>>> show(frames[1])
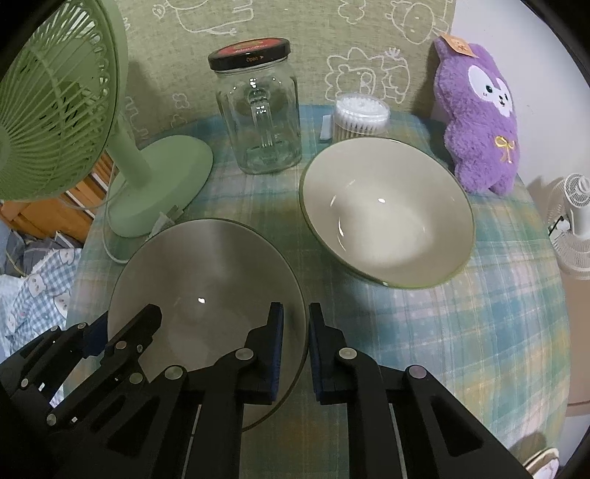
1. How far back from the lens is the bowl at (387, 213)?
17.8 centimeters
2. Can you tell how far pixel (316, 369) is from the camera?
7.4 centimeters
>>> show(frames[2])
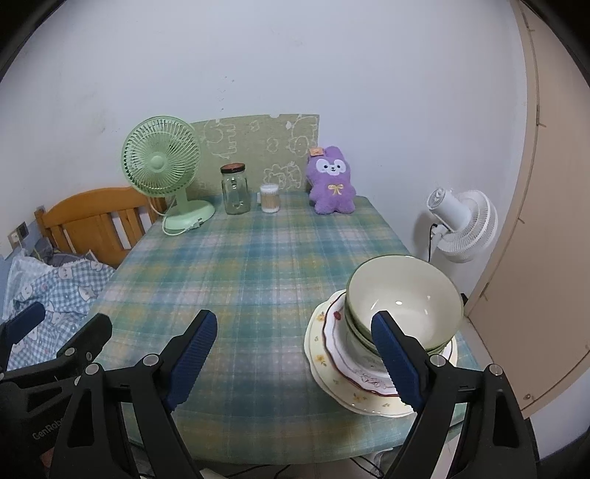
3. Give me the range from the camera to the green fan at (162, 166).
44.3 centimeters
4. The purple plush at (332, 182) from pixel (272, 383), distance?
53.1 centimeters
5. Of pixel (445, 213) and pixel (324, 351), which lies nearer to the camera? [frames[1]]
Pixel (324, 351)
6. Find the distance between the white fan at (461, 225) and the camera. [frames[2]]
62.4 centimeters
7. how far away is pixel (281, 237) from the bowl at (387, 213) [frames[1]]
9.6 centimeters
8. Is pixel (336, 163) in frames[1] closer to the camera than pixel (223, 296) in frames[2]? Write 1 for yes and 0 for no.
1
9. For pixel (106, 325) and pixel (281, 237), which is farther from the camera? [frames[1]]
Pixel (281, 237)
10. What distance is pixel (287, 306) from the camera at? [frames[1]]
12.4 centimeters
